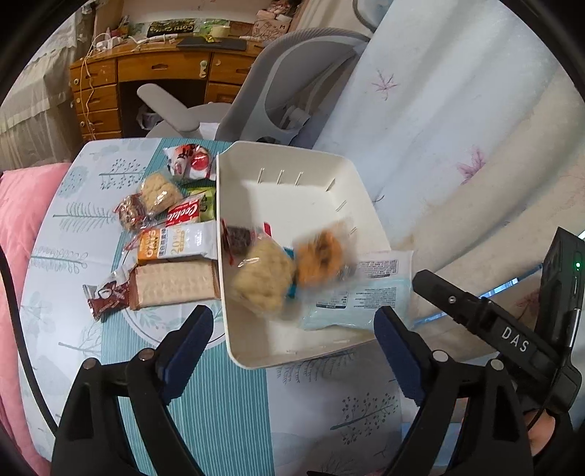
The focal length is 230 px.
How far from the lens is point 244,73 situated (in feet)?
2.551

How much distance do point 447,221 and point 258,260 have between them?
0.813 feet

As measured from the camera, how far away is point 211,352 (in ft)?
0.829

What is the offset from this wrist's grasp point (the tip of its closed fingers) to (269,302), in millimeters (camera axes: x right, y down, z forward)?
(-24, 26, 117)

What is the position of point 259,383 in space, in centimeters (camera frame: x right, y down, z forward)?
(-4.1, 17.5, 25.2)

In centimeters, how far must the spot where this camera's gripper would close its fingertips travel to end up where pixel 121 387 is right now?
10.1

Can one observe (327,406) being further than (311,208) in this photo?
No

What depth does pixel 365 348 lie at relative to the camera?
1.060ft

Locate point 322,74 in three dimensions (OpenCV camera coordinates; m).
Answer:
(0.106, -0.590, 0.593)

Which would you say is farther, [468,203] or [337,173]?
[337,173]

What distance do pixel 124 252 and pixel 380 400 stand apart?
1.505 feet

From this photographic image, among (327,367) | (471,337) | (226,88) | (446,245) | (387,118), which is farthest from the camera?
(226,88)

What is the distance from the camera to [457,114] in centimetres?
21.5

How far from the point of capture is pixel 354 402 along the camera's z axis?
273 millimetres

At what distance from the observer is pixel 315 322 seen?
28.8 centimetres

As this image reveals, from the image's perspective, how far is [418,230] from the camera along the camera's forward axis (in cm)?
29.8

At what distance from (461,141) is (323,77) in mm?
595

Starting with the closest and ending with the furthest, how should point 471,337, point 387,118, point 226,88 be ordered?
point 471,337 < point 387,118 < point 226,88

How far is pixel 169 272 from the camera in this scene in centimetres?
26.7

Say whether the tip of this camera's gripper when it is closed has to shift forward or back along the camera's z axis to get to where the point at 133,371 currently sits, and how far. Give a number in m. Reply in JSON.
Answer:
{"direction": "back", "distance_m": 0.073}

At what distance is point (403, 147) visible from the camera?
14.21 inches

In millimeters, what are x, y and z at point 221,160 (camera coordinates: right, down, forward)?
(-112, -141, 329)

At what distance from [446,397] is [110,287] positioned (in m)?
0.338

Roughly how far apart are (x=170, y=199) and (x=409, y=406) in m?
0.509

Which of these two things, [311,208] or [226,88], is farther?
[226,88]

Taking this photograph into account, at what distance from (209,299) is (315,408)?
0.696ft

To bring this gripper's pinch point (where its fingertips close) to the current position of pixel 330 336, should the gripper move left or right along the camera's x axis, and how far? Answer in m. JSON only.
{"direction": "right", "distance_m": 0.058}
